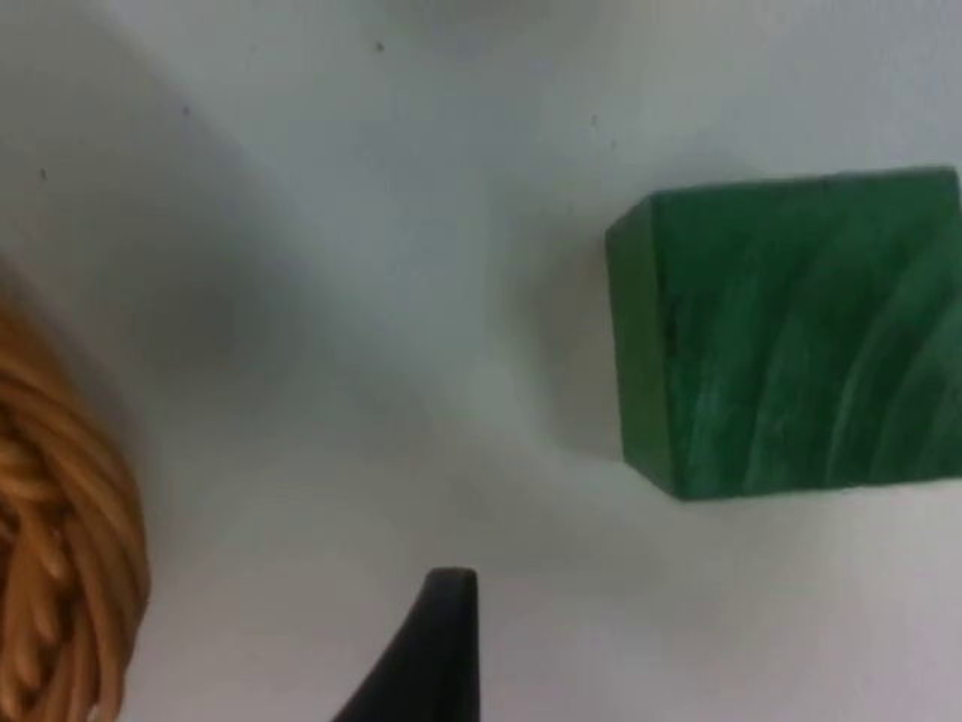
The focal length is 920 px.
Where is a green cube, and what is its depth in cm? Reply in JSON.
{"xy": [786, 312], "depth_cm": 14.7}
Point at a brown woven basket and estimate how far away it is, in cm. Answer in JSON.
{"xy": [75, 575], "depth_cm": 12.6}
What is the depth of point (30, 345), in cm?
13.1
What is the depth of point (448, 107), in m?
0.19
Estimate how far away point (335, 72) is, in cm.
19.2
